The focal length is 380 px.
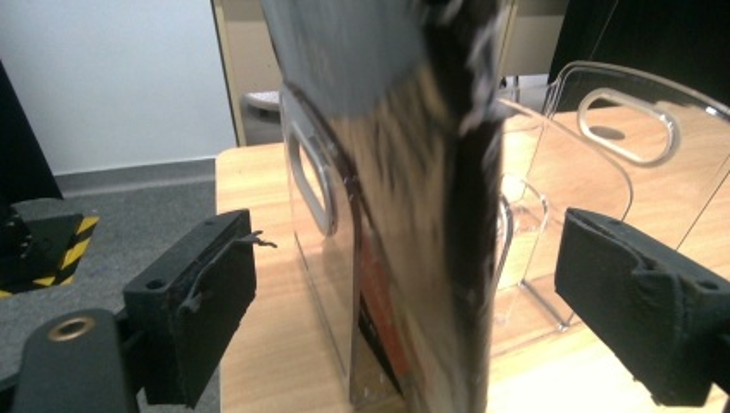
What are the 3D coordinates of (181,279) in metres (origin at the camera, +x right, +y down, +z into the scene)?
(-0.033, 0.013, 0.067)

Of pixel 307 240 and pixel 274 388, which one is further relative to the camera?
pixel 307 240

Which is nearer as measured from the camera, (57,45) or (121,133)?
(57,45)

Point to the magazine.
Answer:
(422, 214)

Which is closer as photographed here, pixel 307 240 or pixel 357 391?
pixel 357 391

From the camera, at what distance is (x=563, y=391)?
22.6 centimetres

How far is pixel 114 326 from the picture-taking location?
0.060 meters

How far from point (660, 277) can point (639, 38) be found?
70.78 inches

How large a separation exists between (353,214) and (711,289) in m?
0.103

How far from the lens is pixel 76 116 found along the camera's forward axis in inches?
52.43

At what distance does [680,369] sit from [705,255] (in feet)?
1.214

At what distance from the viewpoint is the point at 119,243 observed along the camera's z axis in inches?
48.95

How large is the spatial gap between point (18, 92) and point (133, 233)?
595 mm

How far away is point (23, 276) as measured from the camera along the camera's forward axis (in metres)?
1.100

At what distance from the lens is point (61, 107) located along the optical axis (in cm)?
130.1

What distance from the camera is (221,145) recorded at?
5.084 ft

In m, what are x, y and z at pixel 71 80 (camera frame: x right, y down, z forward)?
(-1.005, -0.432, 1.264)

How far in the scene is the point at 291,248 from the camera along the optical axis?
322mm
